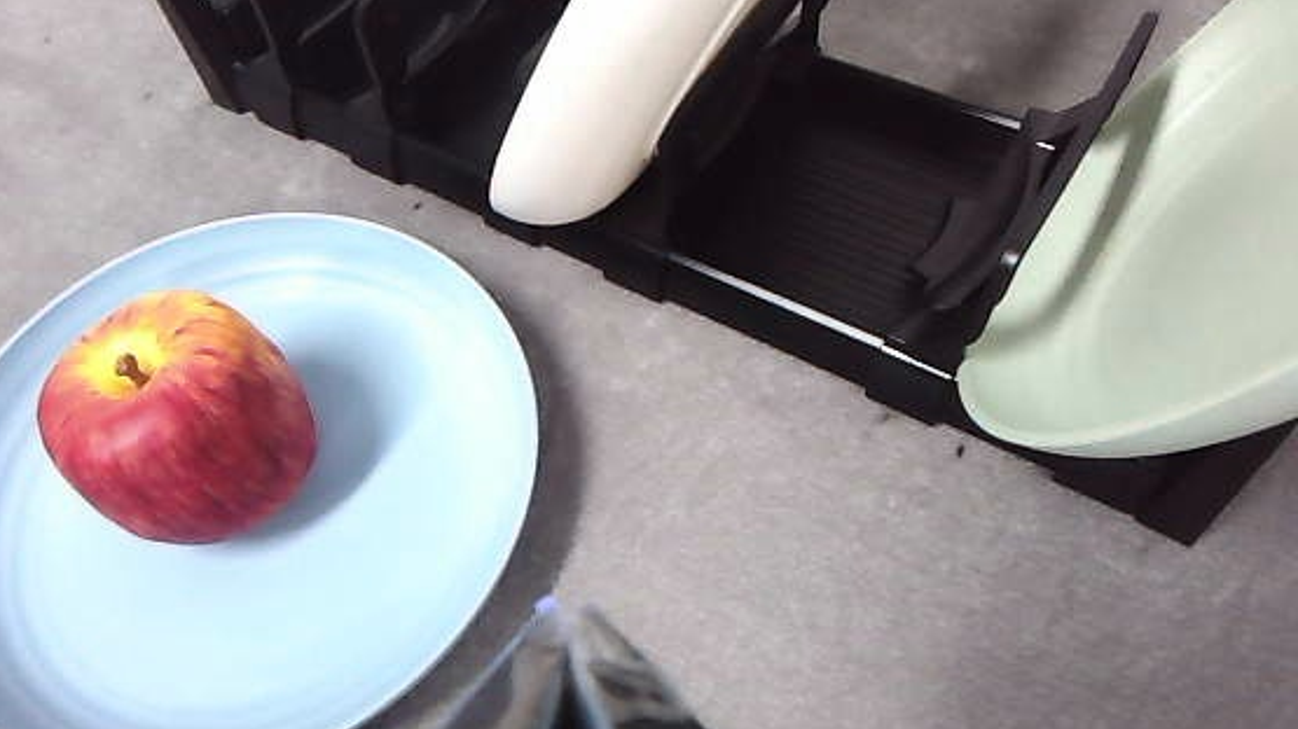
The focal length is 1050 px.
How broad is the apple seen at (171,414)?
75 millimetres

